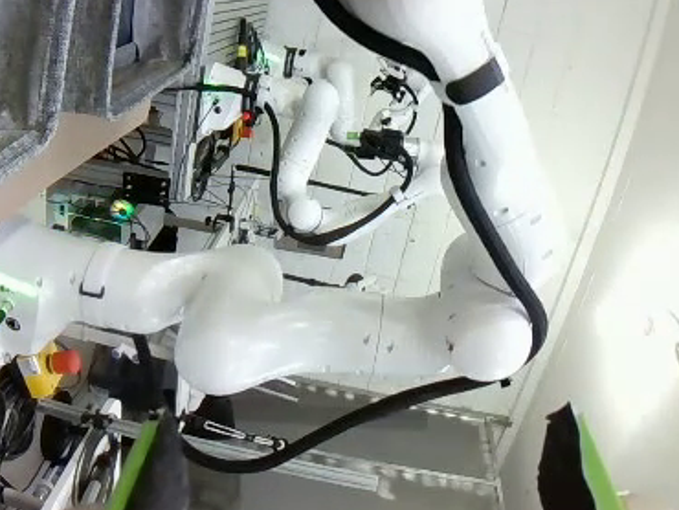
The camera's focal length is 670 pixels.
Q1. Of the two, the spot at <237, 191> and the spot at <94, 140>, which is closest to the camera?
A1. The spot at <94, 140>.

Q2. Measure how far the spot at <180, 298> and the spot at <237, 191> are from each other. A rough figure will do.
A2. Approximately 1813mm.

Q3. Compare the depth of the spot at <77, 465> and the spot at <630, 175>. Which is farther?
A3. The spot at <630, 175>.

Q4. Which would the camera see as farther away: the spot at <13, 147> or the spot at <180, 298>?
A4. The spot at <180, 298>.

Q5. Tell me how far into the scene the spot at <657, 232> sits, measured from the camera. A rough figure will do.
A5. Approximately 2939mm.

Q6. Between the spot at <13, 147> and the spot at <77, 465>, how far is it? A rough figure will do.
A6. Approximately 764mm.

